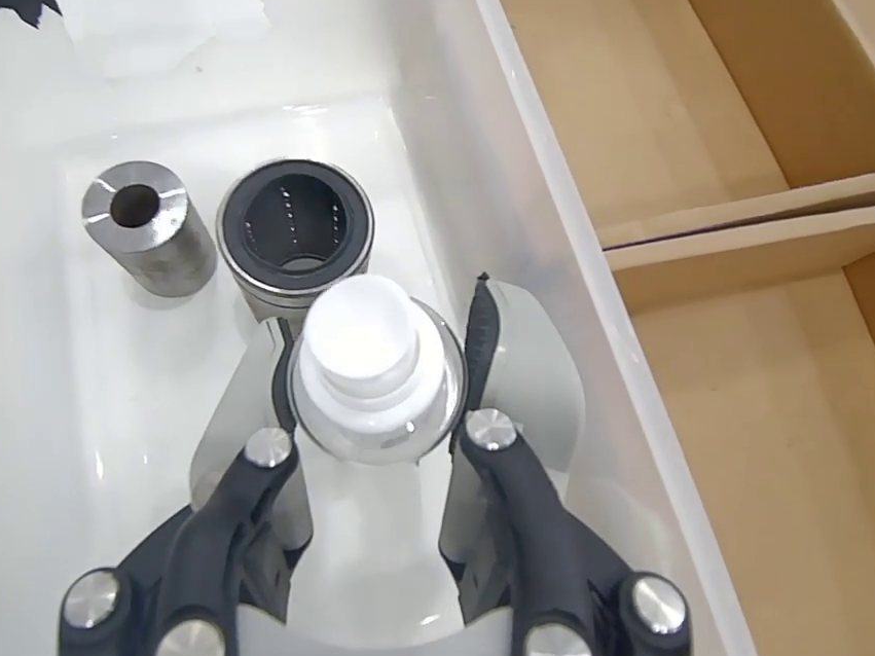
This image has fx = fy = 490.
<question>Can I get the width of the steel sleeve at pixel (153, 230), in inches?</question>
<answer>1.4 in.</answer>
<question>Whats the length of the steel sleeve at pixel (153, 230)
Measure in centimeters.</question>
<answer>5.7 cm.</answer>
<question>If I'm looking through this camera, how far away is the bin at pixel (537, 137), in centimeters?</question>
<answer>14.8 cm.</answer>
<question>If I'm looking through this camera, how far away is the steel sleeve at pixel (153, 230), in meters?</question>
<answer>0.175 m.</answer>
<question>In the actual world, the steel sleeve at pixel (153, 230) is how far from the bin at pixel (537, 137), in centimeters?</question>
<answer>13.5 cm.</answer>
